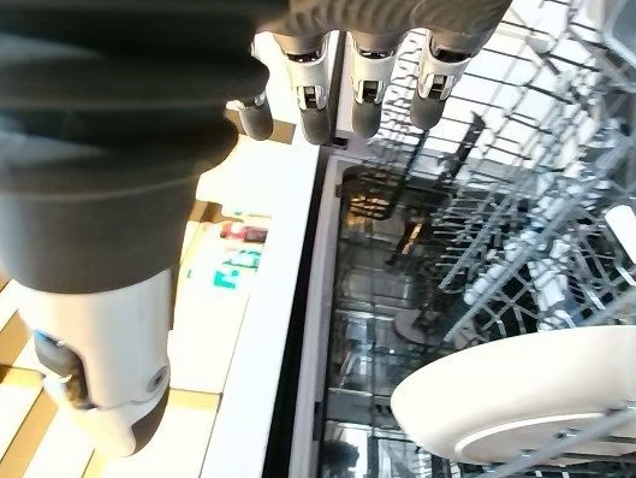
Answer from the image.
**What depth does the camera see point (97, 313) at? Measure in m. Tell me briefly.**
Looks like 0.068 meters.

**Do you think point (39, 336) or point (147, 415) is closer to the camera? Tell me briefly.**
Point (39, 336).

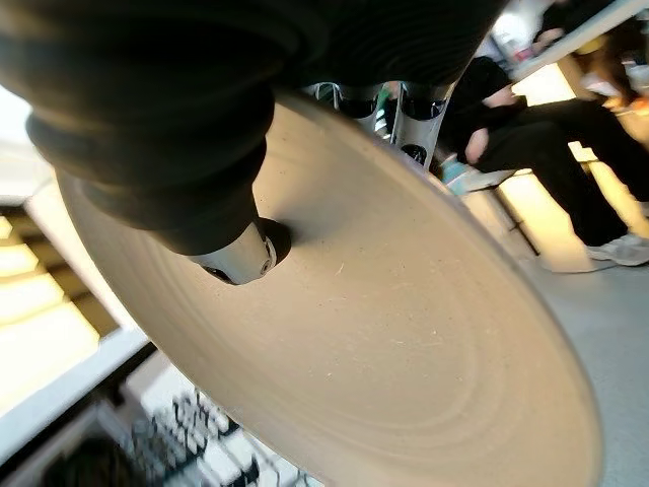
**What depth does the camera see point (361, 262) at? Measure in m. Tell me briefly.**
Looks like 0.110 meters.

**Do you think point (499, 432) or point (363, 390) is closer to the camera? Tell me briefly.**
Point (499, 432).

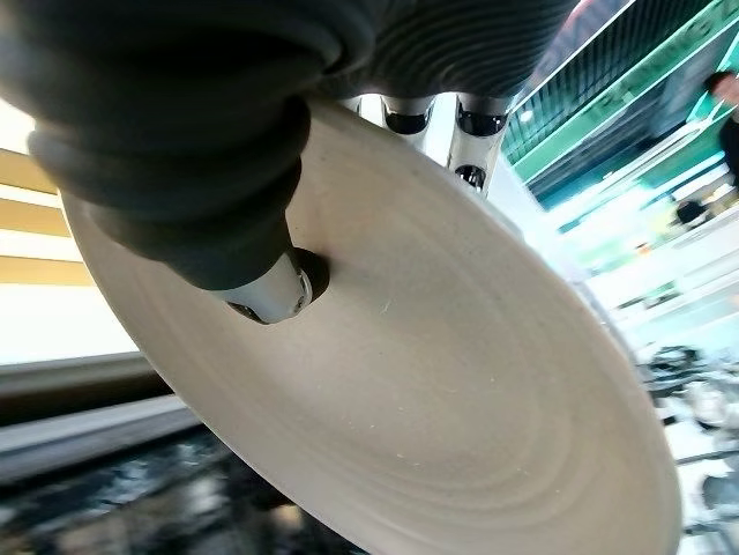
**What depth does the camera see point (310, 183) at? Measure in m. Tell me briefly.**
Looks like 0.097 meters.

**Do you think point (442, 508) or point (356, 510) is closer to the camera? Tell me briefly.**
Point (442, 508).

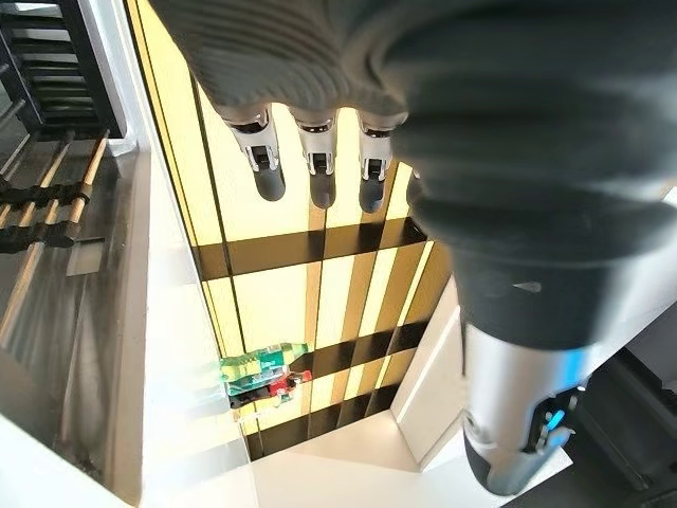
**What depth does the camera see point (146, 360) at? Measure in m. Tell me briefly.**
Looks like 0.196 meters.

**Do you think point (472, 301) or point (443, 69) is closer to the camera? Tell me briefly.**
Point (443, 69).

